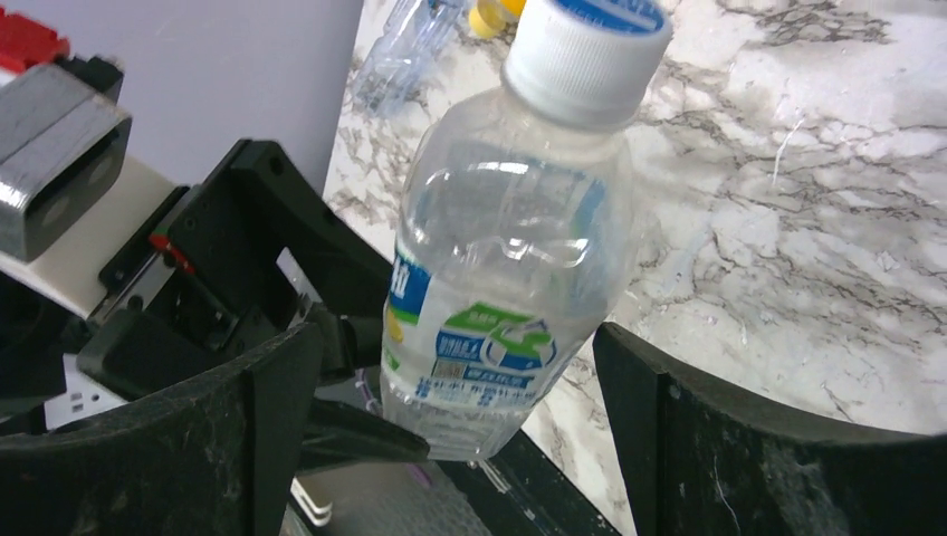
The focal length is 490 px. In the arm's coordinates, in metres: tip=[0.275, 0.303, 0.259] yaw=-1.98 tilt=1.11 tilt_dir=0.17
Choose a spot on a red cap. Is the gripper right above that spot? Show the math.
Red cap: at (34, 45)
Spot straight below the gripper: (454, 331)
Gap right in the picture ≈ -0.062 m
Gap up in the picture ≈ 0.080 m
Picture right, in the arm's axes = (cos(yaw), sin(yaw)) = (cos(-1.98), sin(-1.98)) = (-0.398, -0.917)
Picture up, in the arm's axes = (-sin(yaw), cos(yaw)) = (0.917, -0.398)
Move = gap right · picture right + gap up · picture up = -0.062 · (-0.398, -0.917) + 0.080 · (0.917, -0.398) = (0.098, 0.025) m
New position = tip + move = (0.275, 0.303) + (0.098, 0.025) = (0.373, 0.328) m
Length of the move = √(0.098² + 0.025²) = 0.101 m
Lined up (within 0.02 m)? 0.101 ≥ 0.02, so no
